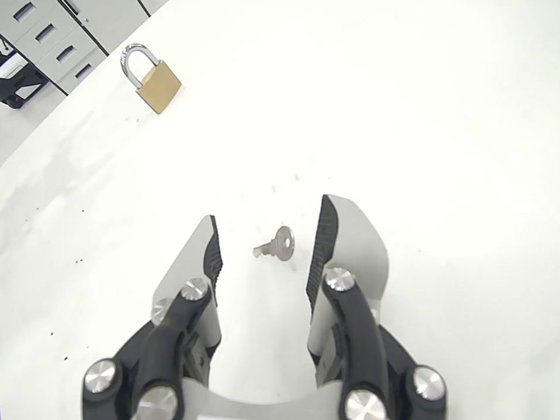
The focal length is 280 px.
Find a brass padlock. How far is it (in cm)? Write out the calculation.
Position in the image: (160, 86)
Edge pixels: (135, 87), (163, 61)
Size in the image = √((163 − 135)² + (87 − 61)²) = 38 px
True size ≈ 3.8 cm
Depth = focal length × true size ÷ size in the image = 280 × 3.8 ÷ 38 = 28.0 cm
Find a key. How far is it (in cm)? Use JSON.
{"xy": [280, 245], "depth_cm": 16.2}
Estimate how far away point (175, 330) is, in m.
0.074
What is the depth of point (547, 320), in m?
0.104
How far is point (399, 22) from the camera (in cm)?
20.4
